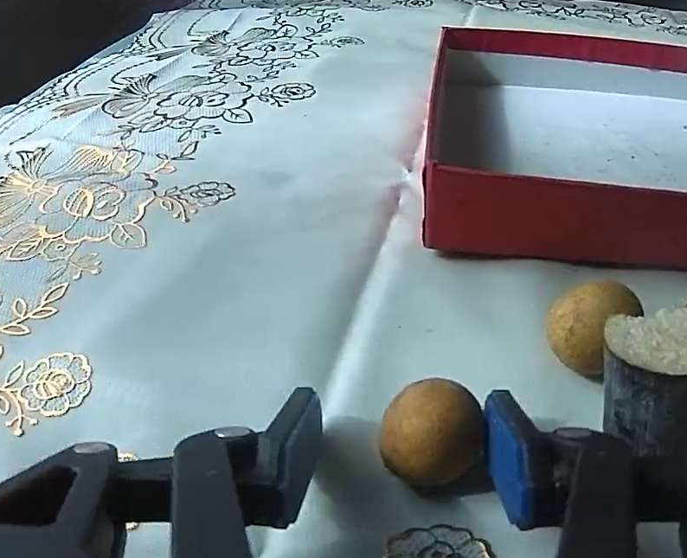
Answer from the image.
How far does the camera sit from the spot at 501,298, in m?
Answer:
0.212 meters
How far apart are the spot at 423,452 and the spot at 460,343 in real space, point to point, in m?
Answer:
0.057 meters
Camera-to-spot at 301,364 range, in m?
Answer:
0.191 meters
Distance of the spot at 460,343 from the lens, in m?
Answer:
0.195 meters
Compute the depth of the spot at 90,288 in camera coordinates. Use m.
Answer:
0.225 meters
